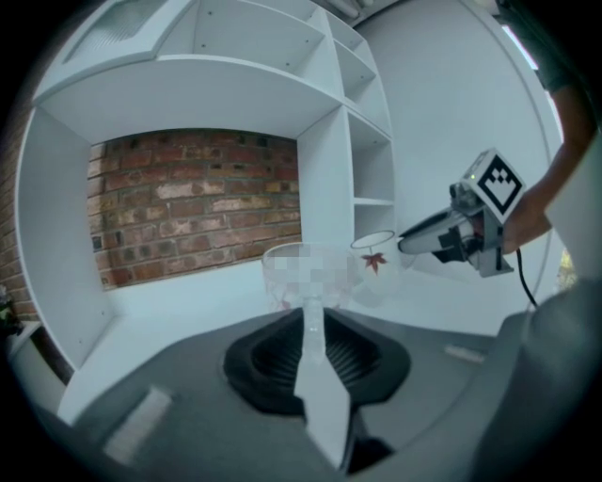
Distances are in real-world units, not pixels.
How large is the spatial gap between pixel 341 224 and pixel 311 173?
198 mm

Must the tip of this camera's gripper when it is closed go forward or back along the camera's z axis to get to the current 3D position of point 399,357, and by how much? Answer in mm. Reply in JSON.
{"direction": "back", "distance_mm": 68}

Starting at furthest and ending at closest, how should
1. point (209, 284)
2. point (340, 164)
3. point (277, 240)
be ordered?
point (277, 240), point (209, 284), point (340, 164)

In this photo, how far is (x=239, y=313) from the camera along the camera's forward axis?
1.016 ft

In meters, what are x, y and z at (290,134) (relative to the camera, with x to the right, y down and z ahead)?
(-0.063, -0.368, 0.434)

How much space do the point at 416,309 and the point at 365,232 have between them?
374 mm

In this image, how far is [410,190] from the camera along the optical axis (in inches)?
27.00

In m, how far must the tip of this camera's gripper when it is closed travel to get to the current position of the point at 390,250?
0.153

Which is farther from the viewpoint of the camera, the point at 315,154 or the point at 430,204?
the point at 430,204

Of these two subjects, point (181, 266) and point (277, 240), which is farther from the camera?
point (277, 240)

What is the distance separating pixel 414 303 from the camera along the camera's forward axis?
1.016 ft

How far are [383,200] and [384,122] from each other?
0.330 meters

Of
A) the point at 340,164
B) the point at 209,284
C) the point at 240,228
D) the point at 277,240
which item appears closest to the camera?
the point at 340,164

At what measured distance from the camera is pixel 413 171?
2.126 feet

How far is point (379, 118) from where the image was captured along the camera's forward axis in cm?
39.8

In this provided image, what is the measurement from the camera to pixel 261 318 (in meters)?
0.086

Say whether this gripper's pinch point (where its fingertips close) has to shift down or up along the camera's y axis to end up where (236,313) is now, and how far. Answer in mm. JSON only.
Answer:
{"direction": "down", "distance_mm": 135}

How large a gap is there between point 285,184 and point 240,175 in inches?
7.19

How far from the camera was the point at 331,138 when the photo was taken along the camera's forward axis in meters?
0.339

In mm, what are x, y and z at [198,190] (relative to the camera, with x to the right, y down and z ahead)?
(-362, -157, 387)

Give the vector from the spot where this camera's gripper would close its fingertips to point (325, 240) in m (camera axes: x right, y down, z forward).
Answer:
(0.047, -0.047, 0.321)

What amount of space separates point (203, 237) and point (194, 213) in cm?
8.8

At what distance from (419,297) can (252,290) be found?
19.71 inches

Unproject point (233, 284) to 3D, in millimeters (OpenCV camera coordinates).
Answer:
(-238, 149, 413)

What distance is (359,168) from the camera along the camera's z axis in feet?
1.866

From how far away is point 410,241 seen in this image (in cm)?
17.8

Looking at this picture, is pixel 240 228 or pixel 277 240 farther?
pixel 277 240
